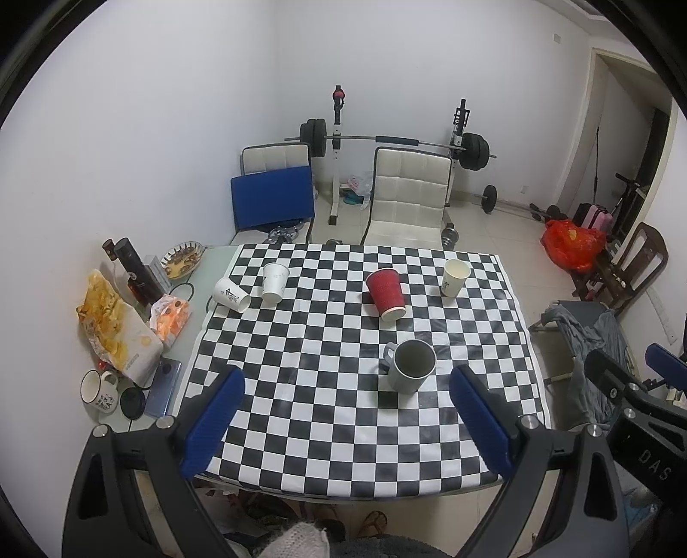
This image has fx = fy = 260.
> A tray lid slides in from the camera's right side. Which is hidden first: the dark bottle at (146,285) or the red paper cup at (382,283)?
the red paper cup
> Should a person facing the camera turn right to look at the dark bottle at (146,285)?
yes
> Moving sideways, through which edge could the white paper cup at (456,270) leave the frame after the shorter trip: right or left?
right
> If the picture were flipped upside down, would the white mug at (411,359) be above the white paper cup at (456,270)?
yes
